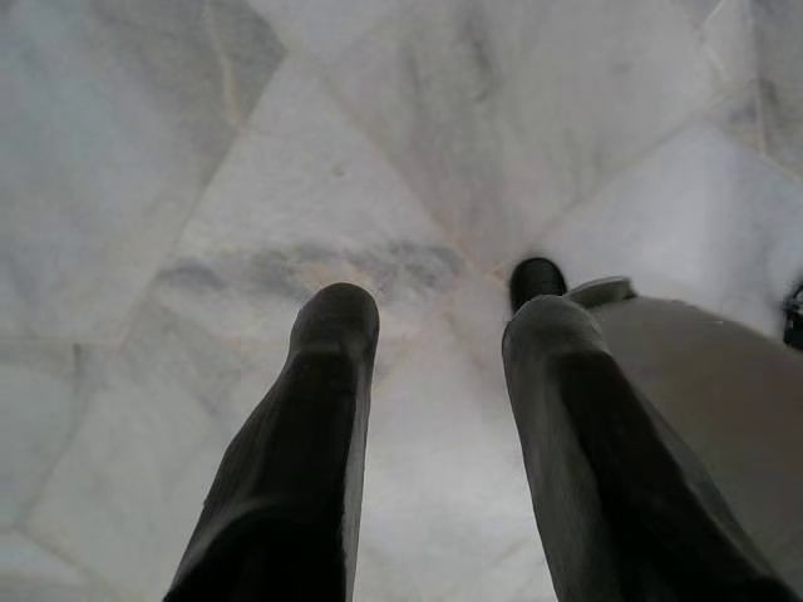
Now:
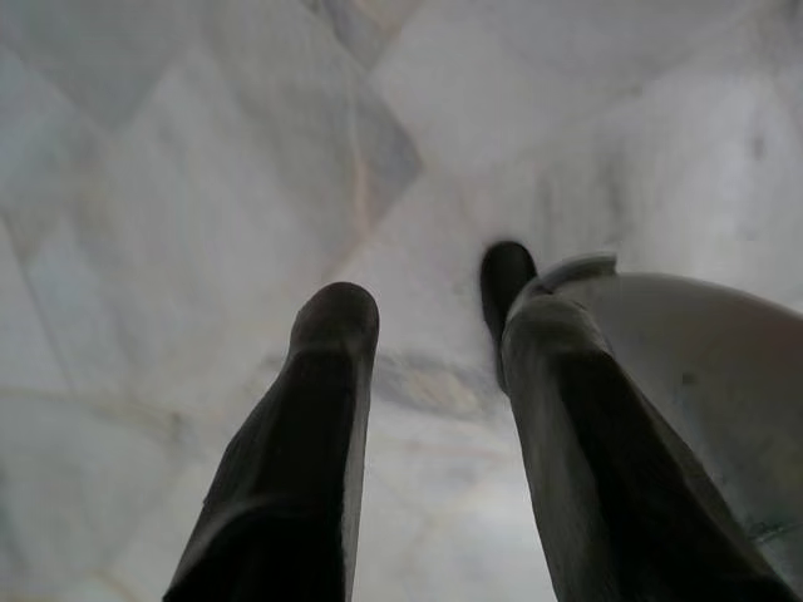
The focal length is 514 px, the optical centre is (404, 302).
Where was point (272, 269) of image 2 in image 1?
[152, 178]
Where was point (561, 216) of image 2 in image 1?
[429, 80]
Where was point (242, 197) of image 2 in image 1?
[112, 109]
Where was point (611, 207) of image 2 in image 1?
[478, 64]
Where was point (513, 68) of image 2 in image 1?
out of view
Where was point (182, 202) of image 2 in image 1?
[54, 123]
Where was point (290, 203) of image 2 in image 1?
[160, 108]
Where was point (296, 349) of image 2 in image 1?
on the gripper
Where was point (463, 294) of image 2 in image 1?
[343, 174]
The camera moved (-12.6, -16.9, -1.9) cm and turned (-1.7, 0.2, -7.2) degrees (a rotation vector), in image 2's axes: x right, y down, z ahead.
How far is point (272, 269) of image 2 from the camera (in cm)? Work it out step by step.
Match in image 1: (152, 178)
Lens distortion: small
Corrected for the turn = (152, 178) rotated by (1.7, -0.2, 7.2) degrees = (166, 130)
Disparity in y = 130 - 269 = -139 px
Pixels from centre = 130 - 302 = -172 px
Depth = (focal length * move down - pixels from centre * move ahead) / disparity = (514 * (-16.9) - (-172) * (-1.9)) / (-139) = (-8686.6 - 326.8) / (-139) = -9013.4 / (-139) = 64.8 cm
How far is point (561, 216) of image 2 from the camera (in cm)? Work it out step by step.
Match in image 1: (429, 80)
Lens distortion: small
Corrected for the turn = (429, 80) rotated by (1.7, -0.2, 7.2) degrees = (456, 67)
Disparity in y = 67 - 216 = -149 px
Pixels from centre = 67 - 302 = -235 px
Depth = (focal length * move down - pixels from centre * move ahead) / disparity = (514 * (-16.9) - (-235) * (-1.9)) / (-149) = (-8686.6 - 446.5) / (-149) = -9133.1 / (-149) = 61.3 cm
